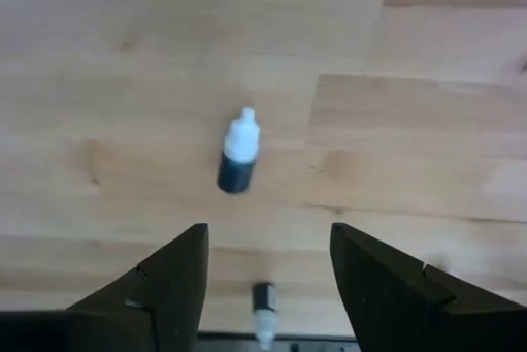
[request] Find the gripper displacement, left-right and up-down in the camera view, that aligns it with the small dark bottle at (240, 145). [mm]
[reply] Shift 13 millimetres left and 15 millimetres up.
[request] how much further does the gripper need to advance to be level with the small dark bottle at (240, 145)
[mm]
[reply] It's 67 millimetres.
